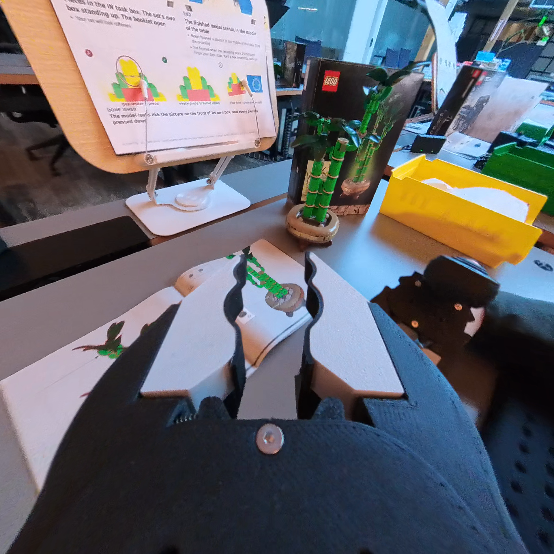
Checking the surface at (369,346) against the surface at (387,8), the farther from the camera turns out to be the surface at (387,8).
Checking the surface at (14,99) against the surface at (400,338), the farther from the camera turns out to be the surface at (14,99).
Checking the surface at (160,368) against the surface at (157,104), the farther from the camera turns out to be the surface at (157,104).
The z-distance from the camera to the surface at (101,24) is 26.3 cm.
